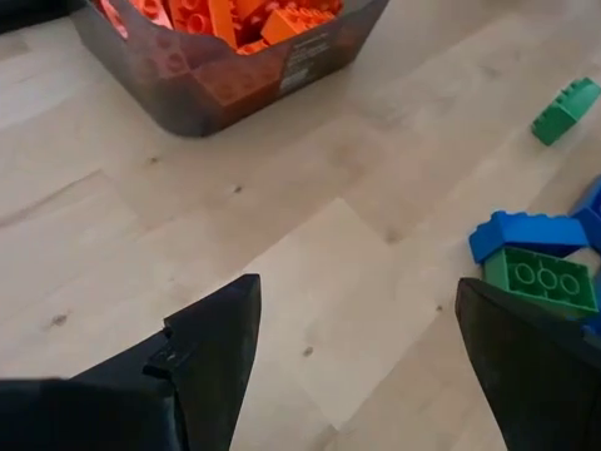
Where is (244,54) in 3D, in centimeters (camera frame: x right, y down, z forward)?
(-2.9, -9.1, 21.8)

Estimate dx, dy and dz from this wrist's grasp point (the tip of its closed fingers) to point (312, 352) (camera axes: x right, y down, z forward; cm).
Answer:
(-1.0, 4.7, 10.5)

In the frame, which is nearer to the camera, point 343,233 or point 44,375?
point 44,375

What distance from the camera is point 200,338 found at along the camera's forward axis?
0.234ft

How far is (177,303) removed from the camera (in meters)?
0.211

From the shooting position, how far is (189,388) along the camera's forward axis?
6.5 centimetres

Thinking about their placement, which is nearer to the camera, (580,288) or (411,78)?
(580,288)

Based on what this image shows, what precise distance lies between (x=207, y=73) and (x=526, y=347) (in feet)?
0.650

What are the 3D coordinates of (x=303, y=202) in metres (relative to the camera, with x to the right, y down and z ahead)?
(0.002, -0.015, 0.256)

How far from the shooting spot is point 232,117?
0.866ft

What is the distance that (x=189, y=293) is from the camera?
0.705 ft

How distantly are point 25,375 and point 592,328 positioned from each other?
0.313 m

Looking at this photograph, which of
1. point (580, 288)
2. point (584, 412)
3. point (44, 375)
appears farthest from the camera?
point (580, 288)

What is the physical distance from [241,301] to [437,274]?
0.191m

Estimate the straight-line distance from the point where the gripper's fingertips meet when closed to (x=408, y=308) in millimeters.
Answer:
140

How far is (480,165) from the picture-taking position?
0.305 m

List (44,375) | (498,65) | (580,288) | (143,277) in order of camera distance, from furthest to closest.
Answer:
(498,65), (580,288), (143,277), (44,375)

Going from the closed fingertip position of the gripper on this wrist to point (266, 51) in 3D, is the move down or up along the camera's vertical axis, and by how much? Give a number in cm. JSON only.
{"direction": "up", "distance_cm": 11.7}

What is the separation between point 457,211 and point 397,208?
0.046 m

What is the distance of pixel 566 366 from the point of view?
0.062 metres

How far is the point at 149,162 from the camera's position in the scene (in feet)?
0.806

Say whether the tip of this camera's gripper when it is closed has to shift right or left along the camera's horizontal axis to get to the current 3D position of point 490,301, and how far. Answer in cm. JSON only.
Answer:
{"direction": "right", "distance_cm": 2.5}

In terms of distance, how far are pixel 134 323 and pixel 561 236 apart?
255mm

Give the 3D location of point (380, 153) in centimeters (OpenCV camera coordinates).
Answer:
(5.7, -5.1, 28.8)

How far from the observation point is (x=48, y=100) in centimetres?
24.9

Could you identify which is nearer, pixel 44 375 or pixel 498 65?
pixel 44 375

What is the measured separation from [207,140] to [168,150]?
0.081 ft
